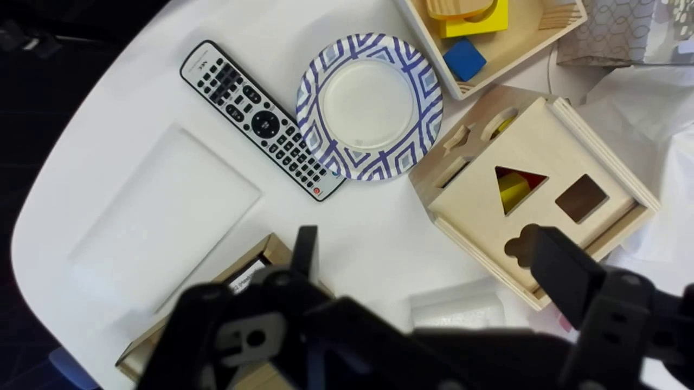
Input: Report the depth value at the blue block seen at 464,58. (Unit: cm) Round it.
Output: 40 centimeters
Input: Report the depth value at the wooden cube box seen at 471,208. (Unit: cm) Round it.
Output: 33 centimeters
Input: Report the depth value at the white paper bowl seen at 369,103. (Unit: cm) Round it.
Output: 43 centimeters
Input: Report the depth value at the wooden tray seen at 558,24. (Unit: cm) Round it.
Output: 37 centimeters
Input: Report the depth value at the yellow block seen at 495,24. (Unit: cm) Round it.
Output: 39 centimeters
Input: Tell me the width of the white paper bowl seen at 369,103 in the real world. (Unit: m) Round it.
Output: 0.15 meters
